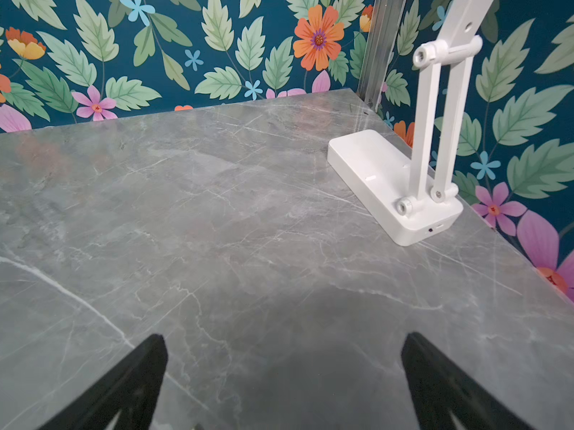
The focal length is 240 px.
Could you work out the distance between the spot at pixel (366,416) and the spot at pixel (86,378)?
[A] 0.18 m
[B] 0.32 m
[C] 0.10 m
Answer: [A]
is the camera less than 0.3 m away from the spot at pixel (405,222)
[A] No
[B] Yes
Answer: [B]
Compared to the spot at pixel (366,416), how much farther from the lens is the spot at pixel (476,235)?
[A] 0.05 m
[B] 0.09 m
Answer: [B]
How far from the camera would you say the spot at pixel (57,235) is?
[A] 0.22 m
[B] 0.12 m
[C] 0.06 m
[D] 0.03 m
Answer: [A]
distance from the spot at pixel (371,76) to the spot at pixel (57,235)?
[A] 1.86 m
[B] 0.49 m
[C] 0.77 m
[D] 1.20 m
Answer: [B]
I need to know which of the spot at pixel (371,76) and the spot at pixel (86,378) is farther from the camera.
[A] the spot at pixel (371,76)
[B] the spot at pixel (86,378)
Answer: [A]
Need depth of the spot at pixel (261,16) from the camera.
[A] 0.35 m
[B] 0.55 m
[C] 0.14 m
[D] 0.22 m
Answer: [A]
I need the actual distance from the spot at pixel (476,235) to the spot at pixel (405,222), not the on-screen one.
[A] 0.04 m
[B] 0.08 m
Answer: [B]
